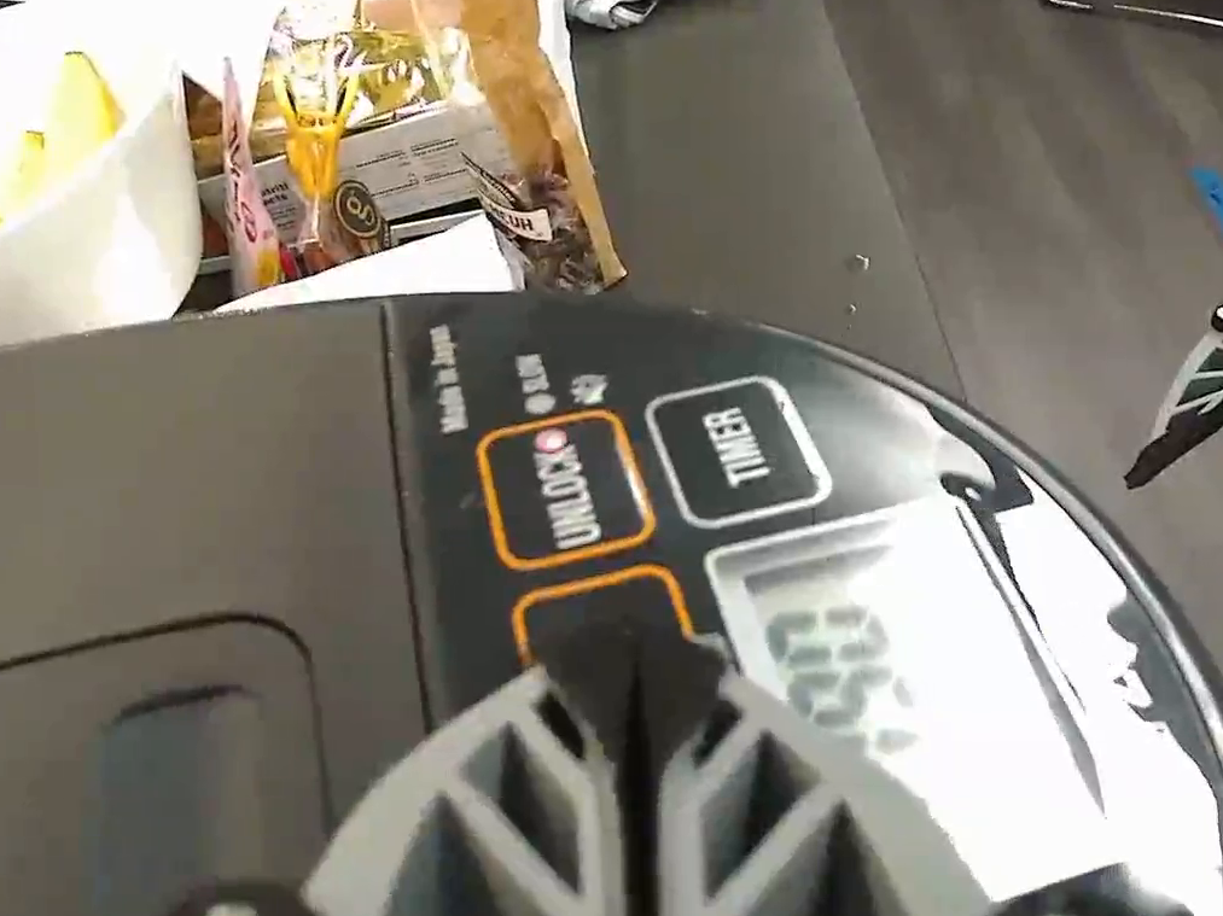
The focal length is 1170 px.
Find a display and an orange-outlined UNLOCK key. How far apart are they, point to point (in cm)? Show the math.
Display: pixel (883, 620), depth ≈ 12.3 cm
Orange-outlined UNLOCK key: pixel (560, 479), depth ≈ 14.1 cm
Gap in the image plane ≈ 3.8 cm
Depth gap = 14.1 - 12.3 = 1.8 cm
Distance = √(gap in the image plane² + depth gap²) = √(3.8² + 1.8²) = 4.2 cm
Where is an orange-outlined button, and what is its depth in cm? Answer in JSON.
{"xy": [668, 579], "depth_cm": 12.9}
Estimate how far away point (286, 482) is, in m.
0.145
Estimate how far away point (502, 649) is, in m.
0.125
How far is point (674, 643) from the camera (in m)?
0.116
